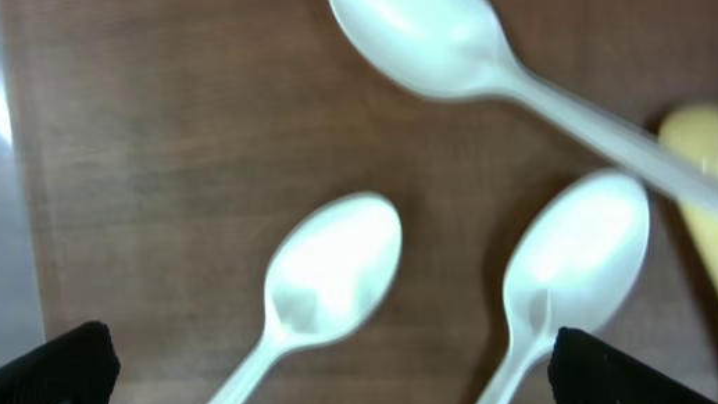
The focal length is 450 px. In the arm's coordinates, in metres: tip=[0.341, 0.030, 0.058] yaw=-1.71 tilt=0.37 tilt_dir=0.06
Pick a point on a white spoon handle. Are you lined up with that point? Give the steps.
White spoon handle: pixel (222, 397)
Spot straight below the gripper: (345, 274)
Error right in the picture ≈ -0.048 m
Error up in the picture ≈ -0.053 m
Picture right, in the arm's axes = (cos(yaw), sin(yaw)) = (cos(-1.71), sin(-1.71)) = (-0.139, -0.990)
Picture up, in the arm's axes = (-sin(yaw), cos(yaw)) = (0.990, -0.139)
Move = error right · picture right + error up · picture up = -0.048 · (-0.139, -0.990) + (-0.053) · (0.990, -0.139) = (-0.046, 0.055) m
Goal = tip + move = (0.341, 0.030) + (-0.046, 0.055) = (0.295, 0.085) m
Length of the move = √((-0.046)² + 0.055²) = 0.072 m
Lined up (within 0.02 m)? 0.072 ≥ 0.02, so no
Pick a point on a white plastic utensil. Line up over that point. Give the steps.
White plastic utensil: pixel (575, 265)
Spot straight below the gripper: (345, 274)
Error right in the picture ≈ 0.075 m
Error up in the picture ≈ 0.004 m
Picture right, in the arm's axes = (cos(yaw), sin(yaw)) = (cos(-1.71), sin(-1.71)) = (-0.139, -0.990)
Picture up, in the arm's axes = (-sin(yaw), cos(yaw)) = (0.990, -0.139)
Move = error right · picture right + error up · picture up = 0.075 · (-0.139, -0.990) + 0.004 · (0.990, -0.139) = (-0.006, -0.075) m
Goal = tip + move = (0.341, 0.030) + (-0.006, -0.075) = (0.335, -0.045) m
Length of the move = √((-0.006)² + (-0.075)²) = 0.075 m
Lined up already (within 0.02 m)? 0.075 ≥ 0.02, so no
